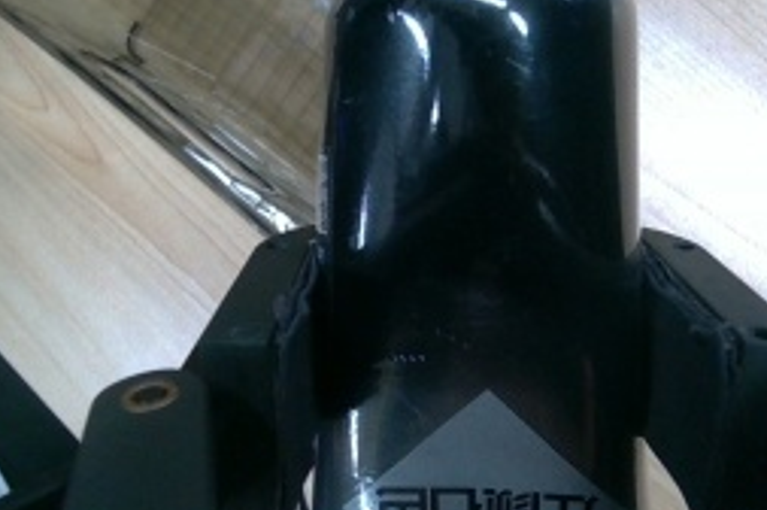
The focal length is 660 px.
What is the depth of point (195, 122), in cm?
27.3
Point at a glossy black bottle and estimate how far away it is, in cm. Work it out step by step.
Position in the image: (477, 377)
Edge pixels: (326, 237), (635, 241)
Apparent span = sqrt((635 - 326)**2 + (241 - 237)**2) = 309 px
Actual span ~ 3.9 cm
Distance = focal length * actual span / apparent span = 660 * 3.9 / 309 = 8.3 cm
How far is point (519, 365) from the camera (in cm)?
7.7
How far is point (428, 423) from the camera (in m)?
0.076
